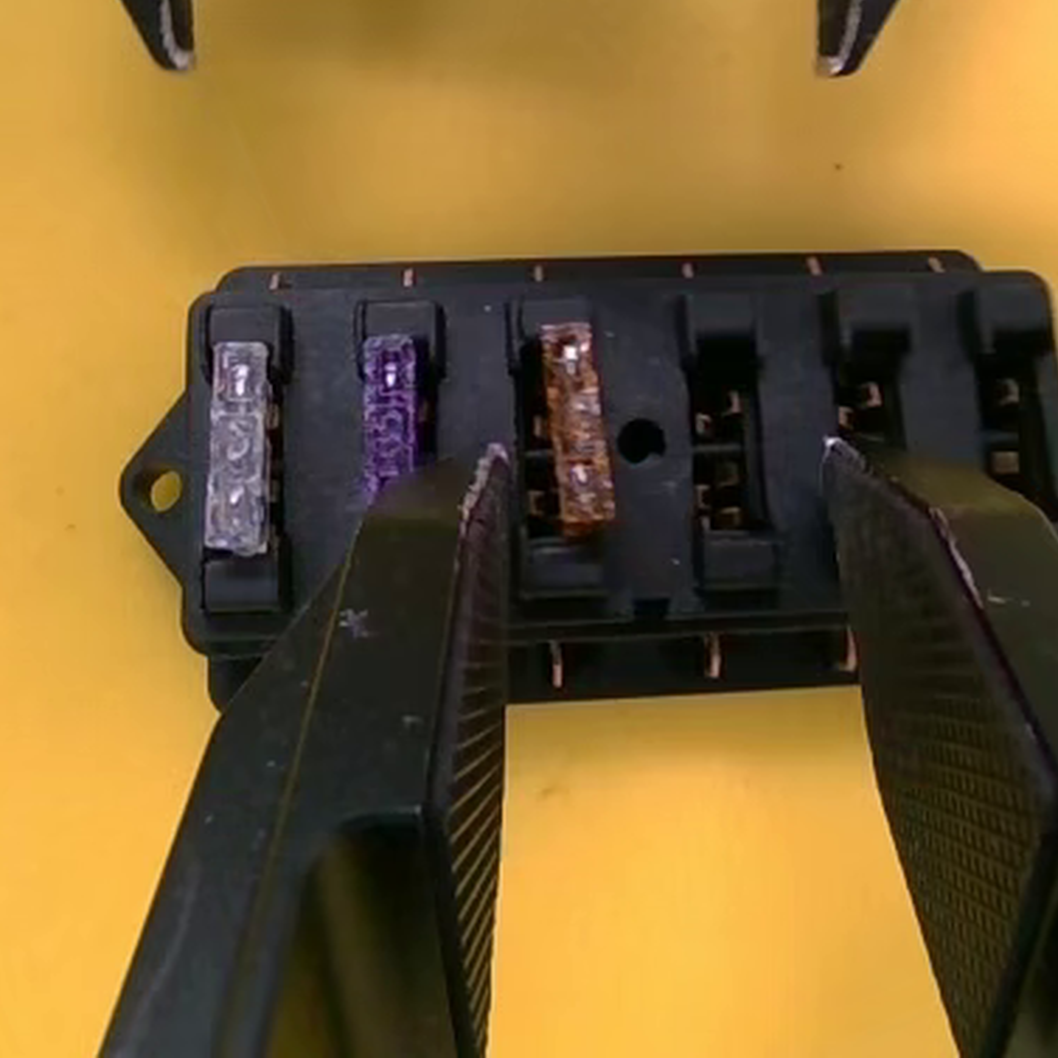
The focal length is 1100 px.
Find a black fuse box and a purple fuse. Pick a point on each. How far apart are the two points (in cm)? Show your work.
Black fuse box: at (733, 363), depth ≈ 11.5 cm
Purple fuse: at (391, 357), depth ≈ 10.7 cm
Offset across the image ≈ 3.5 cm
Depth offset = 11.5 − 10.7 = 0.8 cm
Total distance = √(offset across the image² + depth offset²) = √(3.5² + 0.8²) = 3.6 cm
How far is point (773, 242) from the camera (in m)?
0.141
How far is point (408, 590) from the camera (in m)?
0.070
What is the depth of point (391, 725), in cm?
6.1
